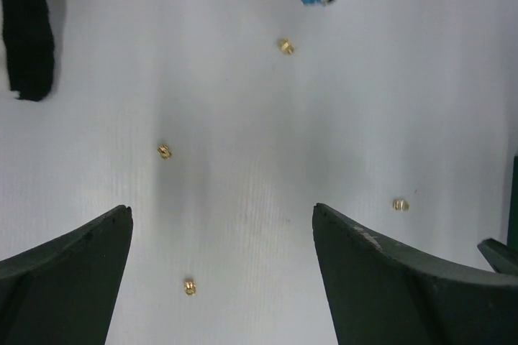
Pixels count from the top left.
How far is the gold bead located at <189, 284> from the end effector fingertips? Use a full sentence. The gold bead located at <189, 284> is located 15.2 cm from the end effector's fingertips.
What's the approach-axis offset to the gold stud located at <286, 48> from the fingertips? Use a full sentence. Only counting the approach direction, the gold stud located at <286, 48> is forward of the fingertip plane by 18.0 cm.
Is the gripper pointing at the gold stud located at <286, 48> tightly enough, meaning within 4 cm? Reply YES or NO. NO
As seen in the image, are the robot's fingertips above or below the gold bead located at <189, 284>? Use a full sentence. In the image, the robot's fingertips are above the gold bead located at <189, 284>.
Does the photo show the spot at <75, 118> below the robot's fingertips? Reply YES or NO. NO.
